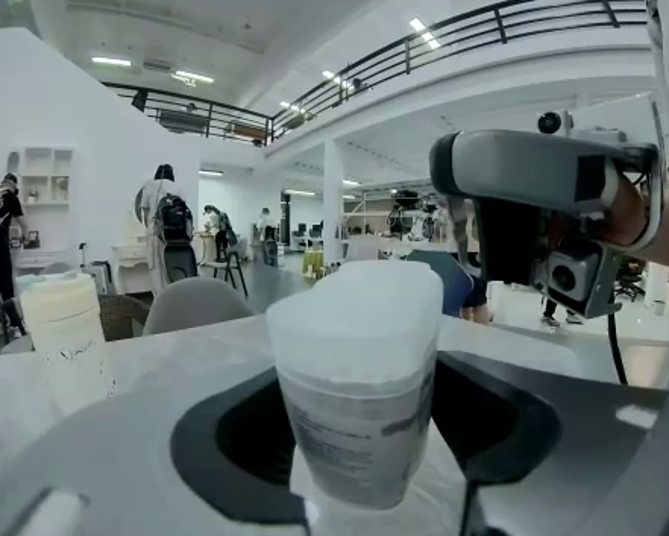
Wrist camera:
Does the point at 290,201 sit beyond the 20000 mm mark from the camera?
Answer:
no
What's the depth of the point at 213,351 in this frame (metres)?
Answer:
About 0.427 m from the camera.
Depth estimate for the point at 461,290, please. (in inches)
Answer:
About 44.1 in.
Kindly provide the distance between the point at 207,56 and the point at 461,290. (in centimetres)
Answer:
Around 817.6 cm.
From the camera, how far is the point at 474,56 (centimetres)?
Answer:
It's roughly 155.1 cm from the lens.
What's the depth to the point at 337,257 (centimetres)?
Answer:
It's roughly 363.7 cm from the lens.
